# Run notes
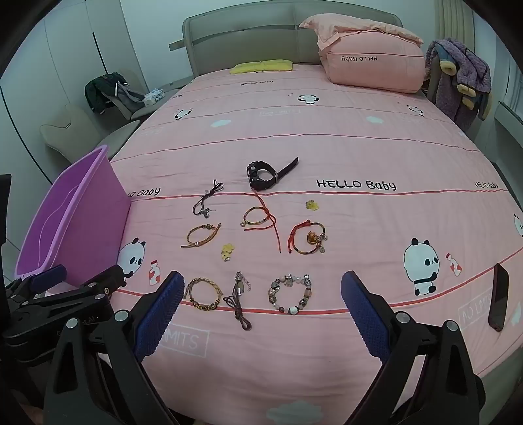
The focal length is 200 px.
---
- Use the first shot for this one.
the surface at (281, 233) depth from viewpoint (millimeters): 360
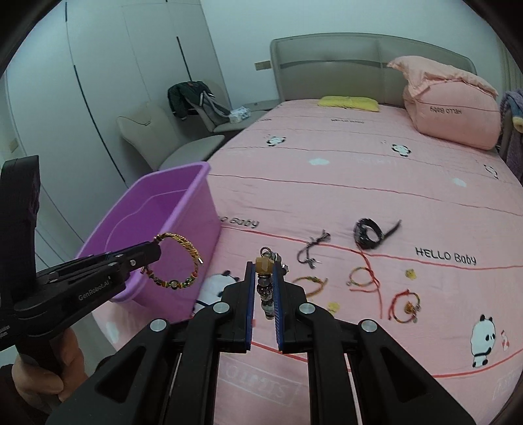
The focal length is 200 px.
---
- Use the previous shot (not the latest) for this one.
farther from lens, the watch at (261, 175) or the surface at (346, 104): surface at (346, 104)
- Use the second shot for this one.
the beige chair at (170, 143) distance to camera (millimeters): 1250
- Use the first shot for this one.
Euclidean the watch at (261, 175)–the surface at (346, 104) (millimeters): 572
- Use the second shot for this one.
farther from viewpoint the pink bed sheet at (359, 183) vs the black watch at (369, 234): pink bed sheet
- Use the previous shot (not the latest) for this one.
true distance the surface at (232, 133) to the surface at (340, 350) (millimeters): 651
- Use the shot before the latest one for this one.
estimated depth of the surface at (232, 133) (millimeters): 616
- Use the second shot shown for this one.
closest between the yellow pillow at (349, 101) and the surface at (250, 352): surface at (250, 352)
